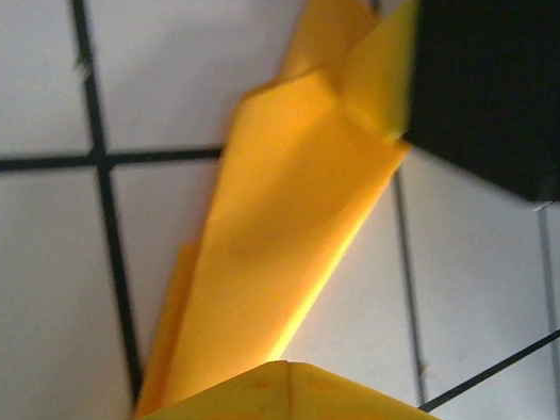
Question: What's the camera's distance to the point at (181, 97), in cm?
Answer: 11.3 cm

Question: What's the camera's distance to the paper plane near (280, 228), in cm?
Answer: 12.5 cm

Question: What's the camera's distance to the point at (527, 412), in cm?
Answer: 19.3 cm

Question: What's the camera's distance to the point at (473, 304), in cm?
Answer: 17.4 cm

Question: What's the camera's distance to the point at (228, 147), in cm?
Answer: 11.9 cm

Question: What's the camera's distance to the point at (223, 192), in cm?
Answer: 11.7 cm

